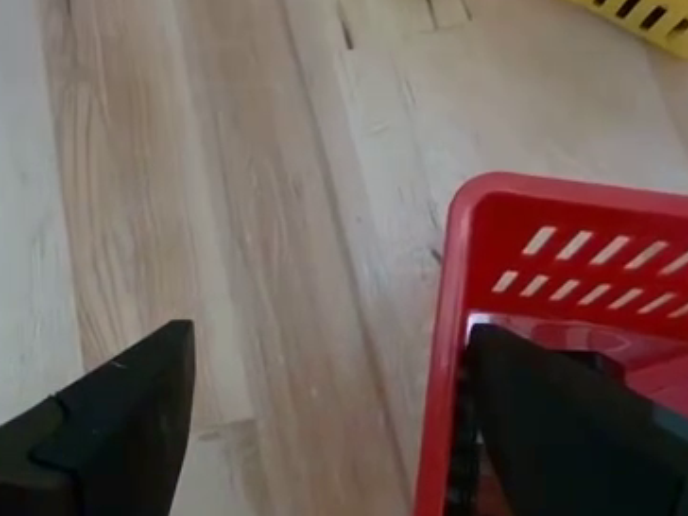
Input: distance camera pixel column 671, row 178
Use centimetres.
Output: 17.8 centimetres
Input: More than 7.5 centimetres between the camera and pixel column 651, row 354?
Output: Yes
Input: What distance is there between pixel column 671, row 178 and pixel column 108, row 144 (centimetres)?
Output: 16.0 centimetres
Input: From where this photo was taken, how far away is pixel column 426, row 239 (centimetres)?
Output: 17.3 centimetres
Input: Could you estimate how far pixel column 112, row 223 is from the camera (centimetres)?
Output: 17.2 centimetres
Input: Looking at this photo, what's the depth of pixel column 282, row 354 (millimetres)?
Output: 165 millimetres
